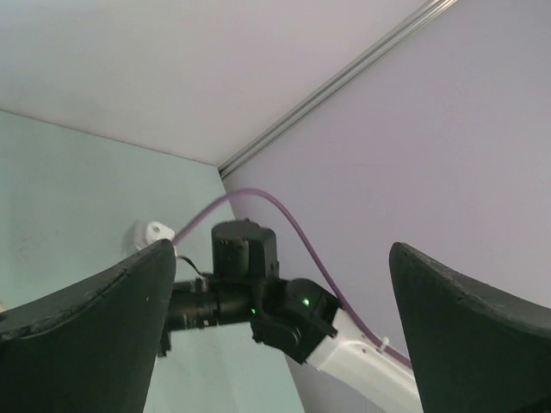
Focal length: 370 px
I'd like the distance from the camera to the spot at (123, 214).
(A) 2325 millimeters
(B) 744 millimeters
(C) 1315 millimeters
B

how far is the spot at (243, 249) from the spot at (269, 334) in real life
(A) 44 millimeters
(B) 94 millimeters
B

Less than 900 millimeters between the lens and the spot at (234, 394)?
(A) No
(B) Yes
B

Now find how far the spot at (123, 214) is from the spot at (285, 163).
(A) 656 millimeters
(B) 439 millimeters
B

